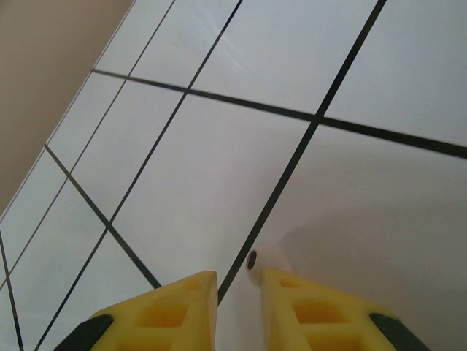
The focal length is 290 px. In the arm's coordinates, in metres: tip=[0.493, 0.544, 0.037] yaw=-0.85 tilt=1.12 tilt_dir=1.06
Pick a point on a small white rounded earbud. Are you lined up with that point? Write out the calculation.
Small white rounded earbud: pixel (266, 259)
Where the gripper would land if lowered straight down: (265, 292)
Gap right in the image ≈ 0.002 m
Gap up in the image ≈ 0.011 m
Image right, in the arm's axes = (cos(yaw), sin(yaw)) = (cos(-0.85), sin(-0.85)) = (0.660, -0.751)
Image up, in the arm's axes = (-sin(yaw), cos(yaw)) = (0.751, 0.660)
Move = gap right × image right + gap up × image up = 0.002 × (0.660, -0.751) + 0.011 × (0.751, 0.660) = (0.010, 0.006) m
Target = tip + move = (0.493, 0.544) + (0.010, 0.006) = (0.503, 0.550) m
Distance to move = √(0.010² + 0.006²) = 0.012 m
Lined up (within 0.02 m)? 0.012 < 0.02, so yes
